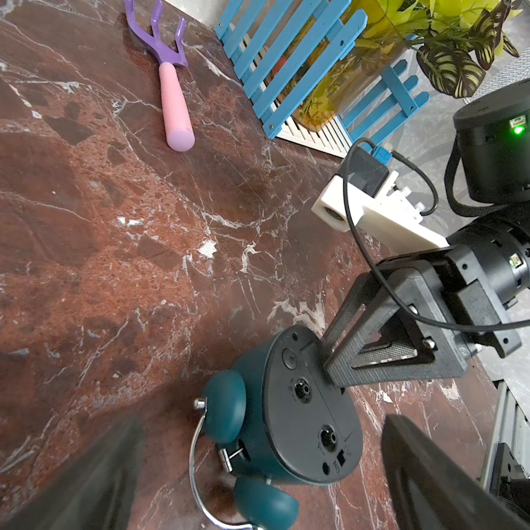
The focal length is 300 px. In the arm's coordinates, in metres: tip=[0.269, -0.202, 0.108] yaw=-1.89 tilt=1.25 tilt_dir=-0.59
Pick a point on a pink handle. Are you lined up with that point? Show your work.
Pink handle: at (176, 115)
Going straight down, the gripper lands at: (143, 467)
Error right in the picture ≈ -0.045 m, ignoring height (the point only appears right of the landing spot because of the viewpoint)
Error up in the picture ≈ 0.254 m
Picture right, in the arm's axes = (cos(yaw), sin(yaw)) = (cos(-1.89), sin(-1.89)) = (-0.314, -0.949)
Picture up, in the arm's axes = (-sin(yaw), cos(yaw)) = (0.949, -0.314)
Move = error right * picture right + error up * picture up = -0.045 * (-0.314, -0.949) + 0.254 * (0.949, -0.314) = (0.255, -0.037) m
Goal = tip + move = (0.269, -0.202) + (0.255, -0.037) = (0.524, -0.239) m
Length of the move = sqrt(0.255^2 + (-0.037)^2) = 0.258 m
Lined up (within 0.02 m)? 0.258 >= 0.02, so no
